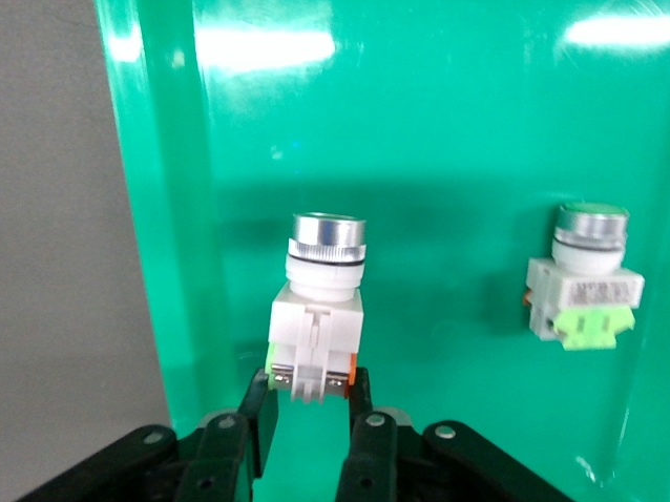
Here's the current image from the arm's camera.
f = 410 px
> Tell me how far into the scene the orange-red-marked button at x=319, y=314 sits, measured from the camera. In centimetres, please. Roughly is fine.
14
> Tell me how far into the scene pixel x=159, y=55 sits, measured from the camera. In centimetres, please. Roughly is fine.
14
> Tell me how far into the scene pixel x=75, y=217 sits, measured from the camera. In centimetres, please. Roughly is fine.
18
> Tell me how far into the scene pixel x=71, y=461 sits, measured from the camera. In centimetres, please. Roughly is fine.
21
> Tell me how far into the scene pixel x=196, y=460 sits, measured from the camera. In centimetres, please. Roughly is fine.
9
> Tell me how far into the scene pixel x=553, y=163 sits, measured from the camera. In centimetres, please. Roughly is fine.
18
